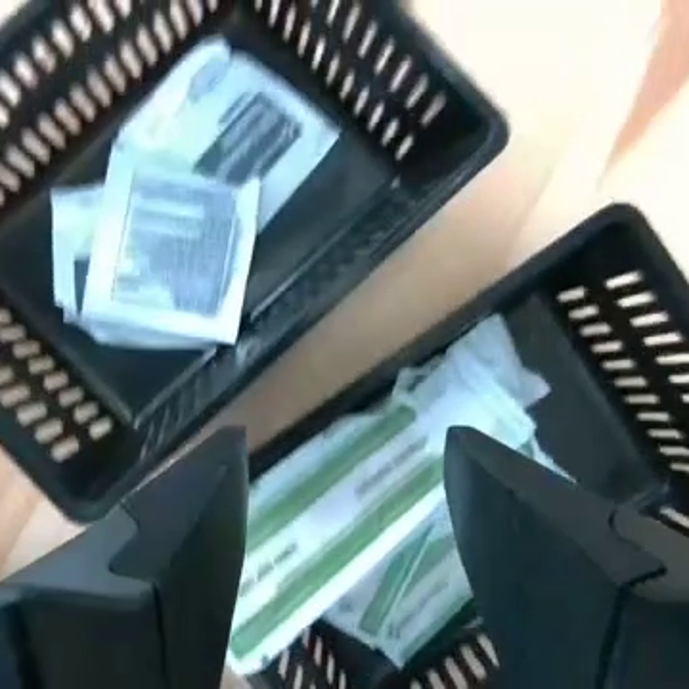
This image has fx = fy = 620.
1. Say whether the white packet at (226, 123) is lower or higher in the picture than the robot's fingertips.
higher
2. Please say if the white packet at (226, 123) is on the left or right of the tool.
left
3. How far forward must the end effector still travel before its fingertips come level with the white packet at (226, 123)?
about 12.7cm
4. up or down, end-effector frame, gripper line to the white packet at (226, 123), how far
5.6cm up
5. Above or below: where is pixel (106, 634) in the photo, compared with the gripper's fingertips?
below
